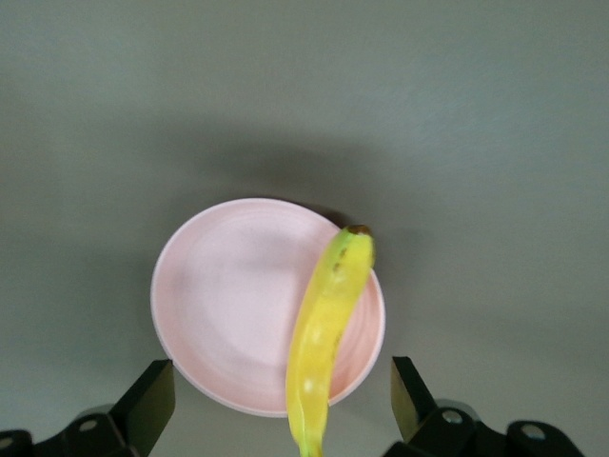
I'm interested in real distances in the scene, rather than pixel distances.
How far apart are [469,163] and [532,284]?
4.39 inches

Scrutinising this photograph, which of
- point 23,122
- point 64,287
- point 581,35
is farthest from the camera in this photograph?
point 64,287

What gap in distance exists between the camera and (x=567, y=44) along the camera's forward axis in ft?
0.81

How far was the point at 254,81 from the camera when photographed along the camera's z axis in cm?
28.0

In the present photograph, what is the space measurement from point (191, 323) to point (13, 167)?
21.1 cm

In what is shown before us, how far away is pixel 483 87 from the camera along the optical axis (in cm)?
26.1

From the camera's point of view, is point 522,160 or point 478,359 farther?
point 478,359

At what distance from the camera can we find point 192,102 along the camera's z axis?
0.29 m

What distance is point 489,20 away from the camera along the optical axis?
0.25m

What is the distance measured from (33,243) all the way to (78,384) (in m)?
0.15

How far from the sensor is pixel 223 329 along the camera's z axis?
331mm

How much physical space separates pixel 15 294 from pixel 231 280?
22.9 centimetres

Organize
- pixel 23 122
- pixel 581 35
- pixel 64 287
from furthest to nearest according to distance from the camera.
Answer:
1. pixel 64 287
2. pixel 23 122
3. pixel 581 35

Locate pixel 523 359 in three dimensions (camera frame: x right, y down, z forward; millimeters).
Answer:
(184, 110, 310)

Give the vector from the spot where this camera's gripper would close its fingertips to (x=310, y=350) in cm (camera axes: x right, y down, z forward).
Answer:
(1.3, 2.4, 9.2)

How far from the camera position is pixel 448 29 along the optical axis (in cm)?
25.4

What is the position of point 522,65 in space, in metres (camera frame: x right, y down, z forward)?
(0.150, -0.115, 0.254)

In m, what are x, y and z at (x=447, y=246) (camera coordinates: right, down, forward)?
(0.112, 0.013, 0.293)

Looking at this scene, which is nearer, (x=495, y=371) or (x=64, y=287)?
(x=495, y=371)

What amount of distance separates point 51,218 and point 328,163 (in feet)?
0.85

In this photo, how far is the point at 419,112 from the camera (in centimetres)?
27.1

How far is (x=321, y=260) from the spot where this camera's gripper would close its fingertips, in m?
0.10

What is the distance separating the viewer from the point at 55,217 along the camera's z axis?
33.3 cm

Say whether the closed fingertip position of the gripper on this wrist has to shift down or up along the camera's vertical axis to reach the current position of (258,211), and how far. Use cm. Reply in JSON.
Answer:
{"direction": "up", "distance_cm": 7.4}

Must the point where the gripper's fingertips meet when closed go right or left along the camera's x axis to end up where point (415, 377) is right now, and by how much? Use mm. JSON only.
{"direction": "right", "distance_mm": 49}

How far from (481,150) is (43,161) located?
0.36 m

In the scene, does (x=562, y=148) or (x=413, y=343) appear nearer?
(x=562, y=148)
